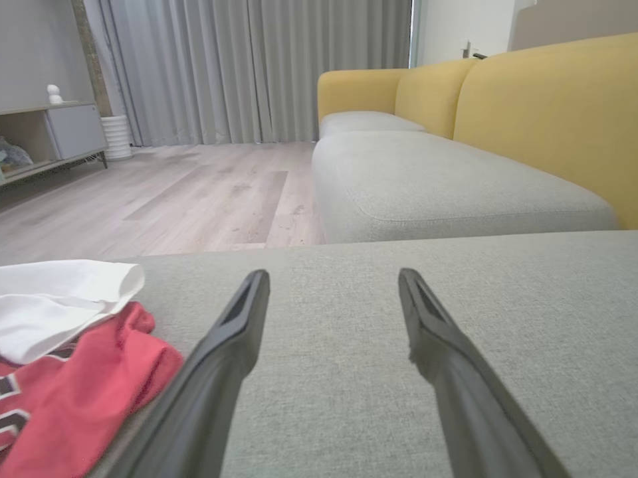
Identify whichever of the spot at (264,85) and the spot at (74,247) lies farther from the camera. Answer: the spot at (264,85)
How much more distant than the spot at (360,354) is the spot at (149,48)? Report lengths in centimetres. Answer: 301 centimetres
What's the depth of the spot at (222,112) in this frame? Report lengths in centimetres. Answer: 347 centimetres
If I'm looking through this camera, how far away is the spot at (46,174)? Report lengths in centimetres. Answer: 253 centimetres
How far into the scene is the spot at (392,290), counting from the camera? Report lengths in centimetres. Answer: 29 centimetres
